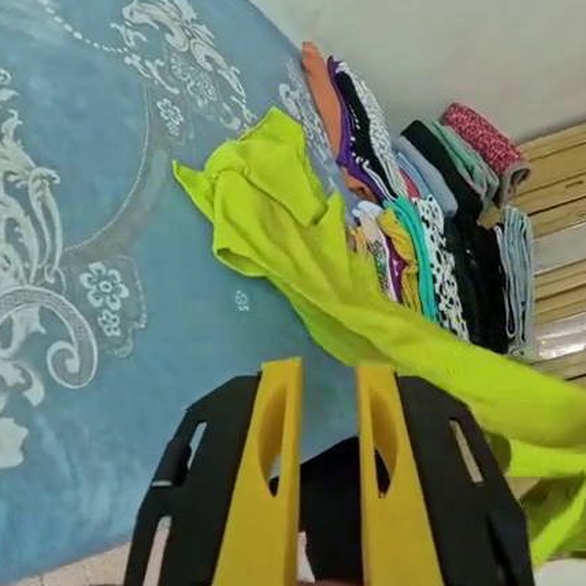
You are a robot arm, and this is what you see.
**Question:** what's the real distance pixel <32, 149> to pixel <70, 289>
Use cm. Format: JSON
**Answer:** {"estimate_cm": 13.8}

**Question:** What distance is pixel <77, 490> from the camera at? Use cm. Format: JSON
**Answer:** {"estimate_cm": 21.7}

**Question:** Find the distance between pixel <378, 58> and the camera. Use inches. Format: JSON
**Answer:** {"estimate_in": 49.9}

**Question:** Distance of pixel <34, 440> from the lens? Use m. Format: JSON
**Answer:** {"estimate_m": 0.211}

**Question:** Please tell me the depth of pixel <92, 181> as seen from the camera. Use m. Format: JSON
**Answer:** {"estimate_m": 0.343}

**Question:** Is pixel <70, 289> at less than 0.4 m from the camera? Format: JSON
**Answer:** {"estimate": true}

